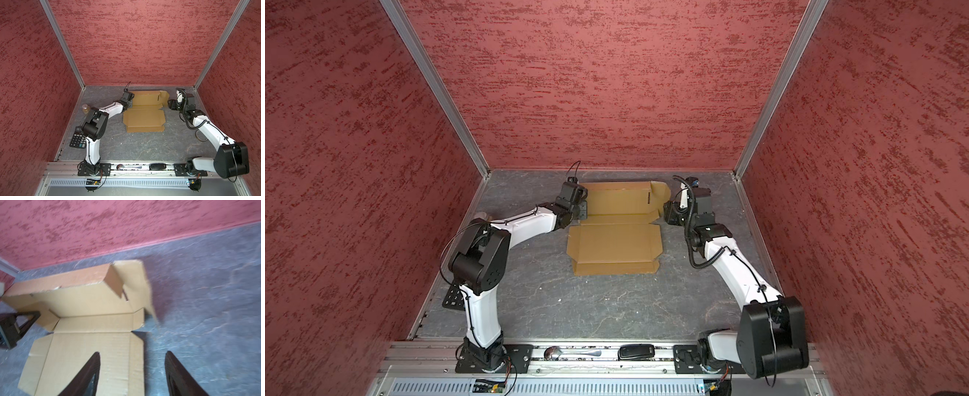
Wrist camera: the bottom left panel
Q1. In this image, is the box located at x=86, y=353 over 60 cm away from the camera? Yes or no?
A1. No.

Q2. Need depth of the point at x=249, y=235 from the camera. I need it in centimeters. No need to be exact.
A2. Approx. 31 cm.

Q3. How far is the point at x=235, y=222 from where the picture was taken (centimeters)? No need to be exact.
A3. Approx. 34 cm.

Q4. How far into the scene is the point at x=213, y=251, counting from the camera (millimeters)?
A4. Approx. 320 mm.

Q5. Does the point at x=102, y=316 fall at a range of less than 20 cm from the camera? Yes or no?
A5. No.

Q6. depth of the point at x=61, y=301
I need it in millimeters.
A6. Approx. 302 mm.

